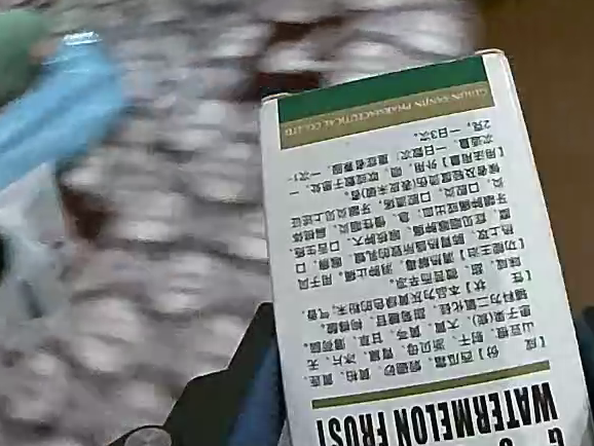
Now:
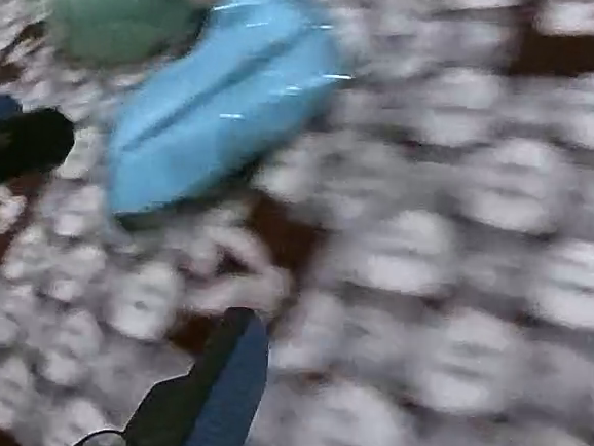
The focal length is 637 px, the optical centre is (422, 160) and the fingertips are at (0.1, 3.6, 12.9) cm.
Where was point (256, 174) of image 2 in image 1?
[66, 174]
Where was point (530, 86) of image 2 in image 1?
[249, 107]
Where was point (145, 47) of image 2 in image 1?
[0, 96]
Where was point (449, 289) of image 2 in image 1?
[181, 239]
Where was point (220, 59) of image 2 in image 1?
[49, 97]
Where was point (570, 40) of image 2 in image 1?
[282, 75]
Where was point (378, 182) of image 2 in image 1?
[145, 178]
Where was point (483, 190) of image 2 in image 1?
[210, 177]
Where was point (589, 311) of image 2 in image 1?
[264, 251]
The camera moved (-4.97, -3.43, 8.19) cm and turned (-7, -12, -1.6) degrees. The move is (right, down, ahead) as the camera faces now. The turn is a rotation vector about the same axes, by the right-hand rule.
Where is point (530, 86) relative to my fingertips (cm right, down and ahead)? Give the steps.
In image 1: (249, 107)
Lens distortion: small
Corrected for the turn = (249, 107) rotated by (7, 12, 1.6) degrees = (387, 27)
Parallax in x = 387 − 530 = -143 px
Pixels from centre = 387 − 422 = -35 px
Depth = (focal length × move right − pixels from centre × move ahead) / parallax = (637 × (-4.97) − (-35) × 8.19) / (-143) = (-3165.89 − (-286.65)) / (-143) = -2879.24 / (-143) = 20.1 cm
Right of the camera = (x − centre x) × depth / focal length = (530 − 422) × 20.1 / 637 = 3.4 cm
Down from the camera = (y − centre y) × depth / focal length = (86 − 160) × 20.1 / 637 = -2.3 cm
From the fingertips = (right, down, depth) − fingertips = (3.4, -2.3, 20.1) − (0.1, 3.6, 12.9) = (3.3, -5.9, 7.2) cm
Between the fingers? no
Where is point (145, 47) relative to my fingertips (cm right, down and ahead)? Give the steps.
In image 1: (0, 96)
Lens distortion: too large to triangulate
Depth ≈ 29.0 cm
Right of the camera ≈ -13.7 cm
Down from the camera ≈ -5.6 cm
From the fingertips = (right, down, depth) − fingertips = (-13.7, -5.6, 29.0) − (0.1, 3.6, 12.9) = (-13.8, -9.2, 16.1) cm
Between the fingers? no
